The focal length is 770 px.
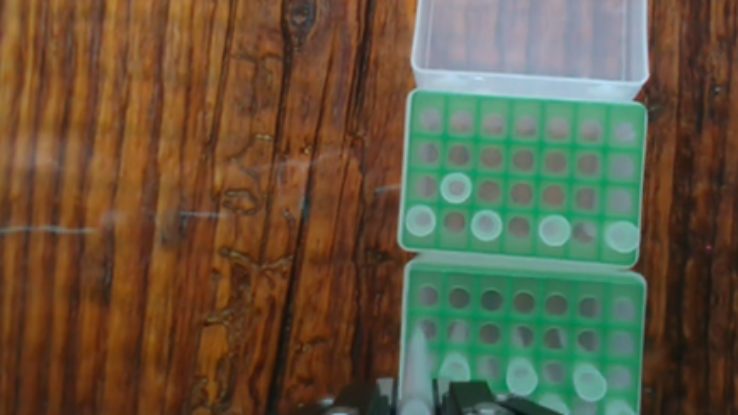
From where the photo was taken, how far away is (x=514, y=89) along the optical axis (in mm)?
403

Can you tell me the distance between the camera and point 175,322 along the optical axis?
55.4cm

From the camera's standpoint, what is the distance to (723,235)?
0.503 meters

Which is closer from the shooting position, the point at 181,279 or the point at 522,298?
the point at 522,298

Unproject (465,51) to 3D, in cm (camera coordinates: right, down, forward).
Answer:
(6.5, -10.6, 51.8)

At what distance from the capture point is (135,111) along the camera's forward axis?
554 millimetres

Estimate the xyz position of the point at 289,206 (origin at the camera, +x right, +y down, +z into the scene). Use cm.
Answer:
(-5.5, -0.1, 54.2)

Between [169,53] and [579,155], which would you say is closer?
[579,155]

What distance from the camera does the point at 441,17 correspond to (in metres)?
0.518

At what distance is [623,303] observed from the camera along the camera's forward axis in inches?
14.93

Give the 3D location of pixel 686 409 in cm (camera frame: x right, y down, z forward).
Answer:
(21.4, 13.6, 51.0)

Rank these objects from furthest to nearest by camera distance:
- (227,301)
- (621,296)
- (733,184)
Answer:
1. (227,301)
2. (733,184)
3. (621,296)

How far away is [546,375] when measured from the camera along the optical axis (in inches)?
15.09

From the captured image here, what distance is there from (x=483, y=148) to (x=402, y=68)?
158 millimetres

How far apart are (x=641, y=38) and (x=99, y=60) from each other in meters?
0.372

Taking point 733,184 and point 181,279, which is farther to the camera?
point 181,279

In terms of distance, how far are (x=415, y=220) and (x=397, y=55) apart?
0.180 meters

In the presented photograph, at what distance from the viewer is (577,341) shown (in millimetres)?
383

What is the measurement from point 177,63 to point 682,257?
1.225 feet

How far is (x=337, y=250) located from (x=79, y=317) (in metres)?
0.190

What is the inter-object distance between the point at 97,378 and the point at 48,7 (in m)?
0.264

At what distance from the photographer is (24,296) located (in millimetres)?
568

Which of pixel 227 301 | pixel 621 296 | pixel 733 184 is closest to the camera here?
pixel 621 296
